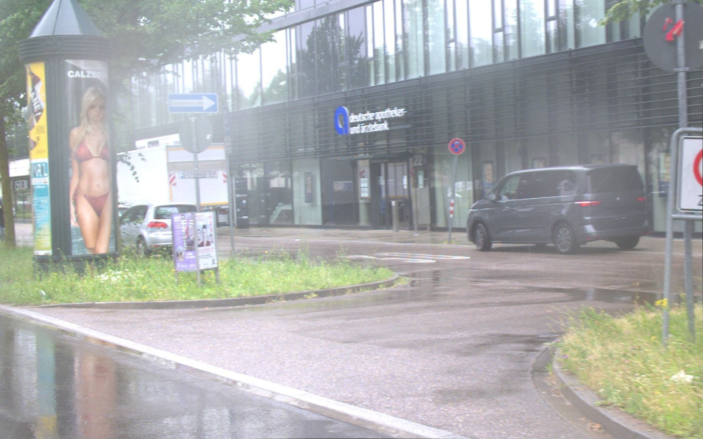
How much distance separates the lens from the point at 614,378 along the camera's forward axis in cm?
921

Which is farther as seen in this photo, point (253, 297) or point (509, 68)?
point (509, 68)

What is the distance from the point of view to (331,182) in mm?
54630

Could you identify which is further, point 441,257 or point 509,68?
point 509,68

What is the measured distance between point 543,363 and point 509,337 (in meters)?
1.93

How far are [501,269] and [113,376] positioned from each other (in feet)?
25.1

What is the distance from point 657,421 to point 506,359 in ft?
13.7

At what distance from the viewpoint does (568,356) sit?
11.8 metres

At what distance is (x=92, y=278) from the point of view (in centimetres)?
2027

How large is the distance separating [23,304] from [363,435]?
1131cm

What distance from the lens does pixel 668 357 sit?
9.24 m

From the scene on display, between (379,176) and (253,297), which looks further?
(379,176)

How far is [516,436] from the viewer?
7959mm

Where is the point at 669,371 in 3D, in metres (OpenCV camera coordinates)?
(2.34, 1.13, 9.17)

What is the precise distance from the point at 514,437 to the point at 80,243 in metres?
15.4

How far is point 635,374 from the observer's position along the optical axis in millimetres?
8767

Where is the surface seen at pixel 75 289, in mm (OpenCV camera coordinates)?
(-4090, 1113, 18733)

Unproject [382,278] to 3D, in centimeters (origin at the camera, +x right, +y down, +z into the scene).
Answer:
(55, 106, 2093)

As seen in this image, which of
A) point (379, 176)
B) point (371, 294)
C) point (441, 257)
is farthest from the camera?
point (379, 176)

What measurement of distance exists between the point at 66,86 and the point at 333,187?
26179 millimetres

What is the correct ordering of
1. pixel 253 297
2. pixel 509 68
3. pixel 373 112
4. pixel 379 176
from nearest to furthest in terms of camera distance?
pixel 253 297
pixel 509 68
pixel 373 112
pixel 379 176

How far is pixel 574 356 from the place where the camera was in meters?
10.6

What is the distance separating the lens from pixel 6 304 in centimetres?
1878
